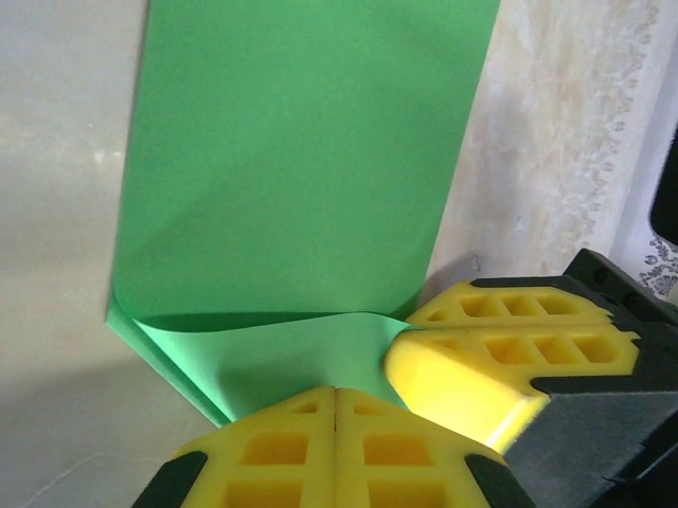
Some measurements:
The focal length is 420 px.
Estimate how far from the lens the green sheet near (297,158) is. Answer in inches. No need to be exact.
3 inches

What depth would a depth sensor at the camera report for point (561,342), in inches? No need to be exact.
4 inches

Estimate how far from the lens point (614,417) is. Answer in inches. No need to be exact.
4 inches

Under 1 inch from the camera, point (85,491)? Reply YES or NO.
NO

